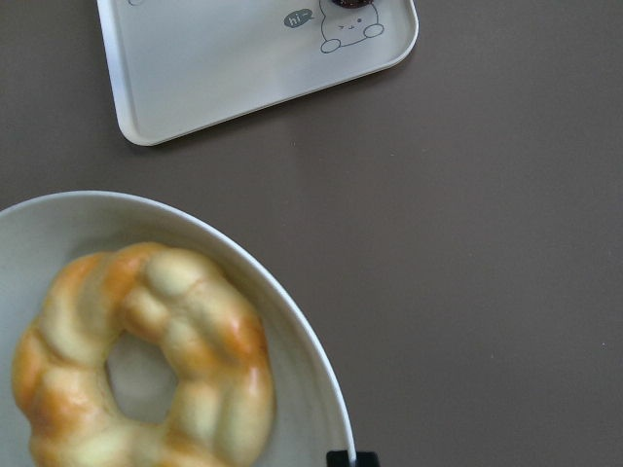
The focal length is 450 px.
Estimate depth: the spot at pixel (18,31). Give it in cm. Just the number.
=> 51.9
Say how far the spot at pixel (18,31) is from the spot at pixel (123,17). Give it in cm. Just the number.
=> 14.3
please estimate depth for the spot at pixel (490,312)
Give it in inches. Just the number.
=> 14.7
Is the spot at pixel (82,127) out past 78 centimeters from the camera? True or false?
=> false
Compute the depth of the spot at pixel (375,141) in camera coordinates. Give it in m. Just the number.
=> 0.406
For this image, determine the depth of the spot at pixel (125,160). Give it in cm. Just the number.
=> 47.1
